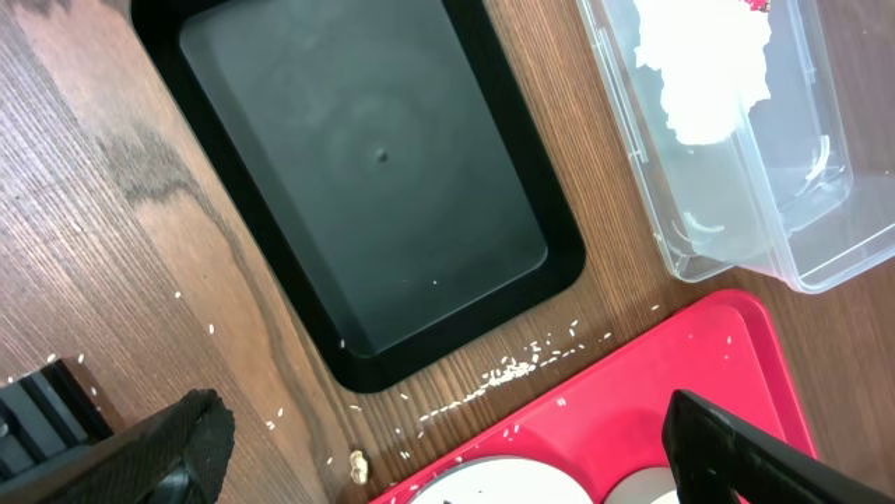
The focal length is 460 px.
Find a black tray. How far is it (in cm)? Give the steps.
Pixel: (365, 167)
Endpoints: (237, 207), (504, 59)
Size in the image = sqrt((504 - 237)**2 + (207 - 59)**2) = 305 px
Physical size ~ 20.7 cm
Depth = focal length * physical size / size in the image = 460 * 20.7 / 305 = 31.2 cm
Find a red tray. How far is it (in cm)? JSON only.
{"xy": [671, 378], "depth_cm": 38.5}
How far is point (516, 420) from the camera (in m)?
0.358
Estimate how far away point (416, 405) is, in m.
0.341
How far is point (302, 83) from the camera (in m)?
0.295
